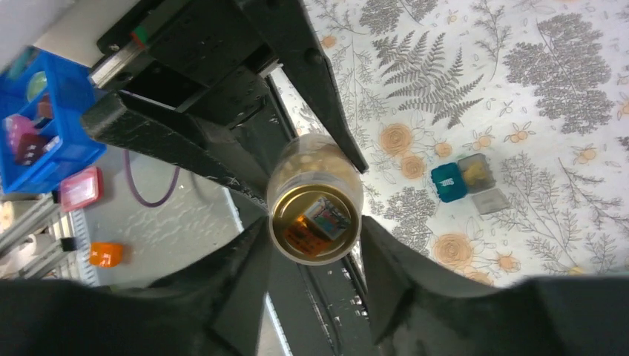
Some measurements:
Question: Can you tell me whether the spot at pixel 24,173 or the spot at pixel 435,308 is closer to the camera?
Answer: The spot at pixel 435,308.

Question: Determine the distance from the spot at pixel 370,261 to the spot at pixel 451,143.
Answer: 11.7 inches.

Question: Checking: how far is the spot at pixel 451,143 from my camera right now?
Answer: 14.6 inches.

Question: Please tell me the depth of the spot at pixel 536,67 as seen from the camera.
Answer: 13.5 inches.

